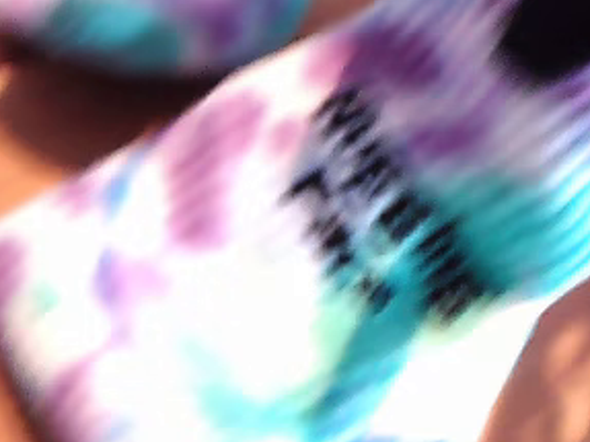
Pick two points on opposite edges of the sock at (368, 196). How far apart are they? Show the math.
Actual size ≈ 8.3 cm
Edge pixels: (279, 53), (495, 398)
Size in pixels = √((495 - 279)² + (398 - 53)²) = 407 px
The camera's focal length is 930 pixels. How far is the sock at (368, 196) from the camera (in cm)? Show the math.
Depth = focal length · actual size / size in pixels = 930 · 8.3 / 407 = 19.0 cm
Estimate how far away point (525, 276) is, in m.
0.180
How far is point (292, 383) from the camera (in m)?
0.176
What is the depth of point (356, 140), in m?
0.184
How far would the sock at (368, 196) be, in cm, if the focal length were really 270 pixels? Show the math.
Depth = focal length · actual size / size in pixels = 270 · 8.3 / 407 = 5.5 cm
